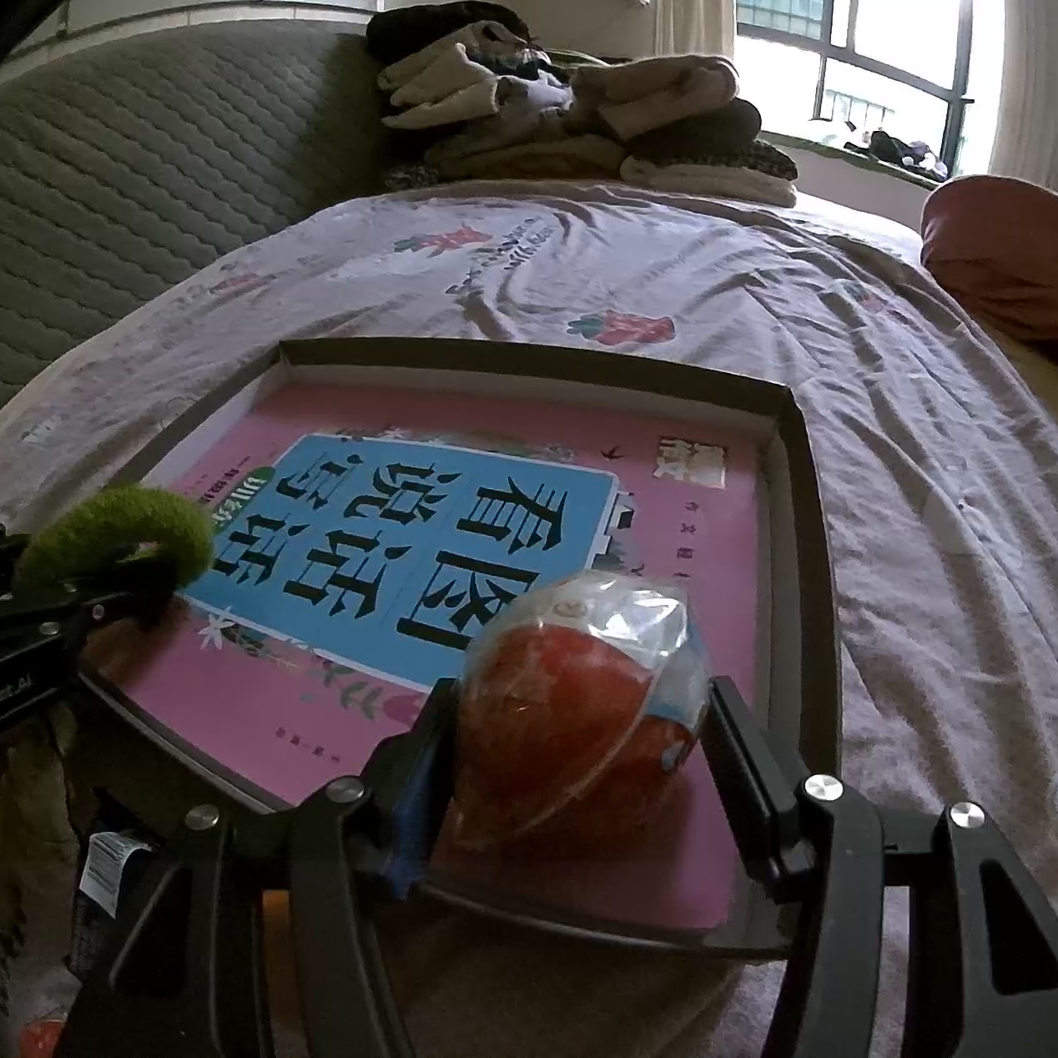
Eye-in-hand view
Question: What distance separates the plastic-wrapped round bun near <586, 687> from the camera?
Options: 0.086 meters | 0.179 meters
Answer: 0.086 meters

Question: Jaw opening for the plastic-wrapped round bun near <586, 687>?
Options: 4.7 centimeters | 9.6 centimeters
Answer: 4.7 centimeters

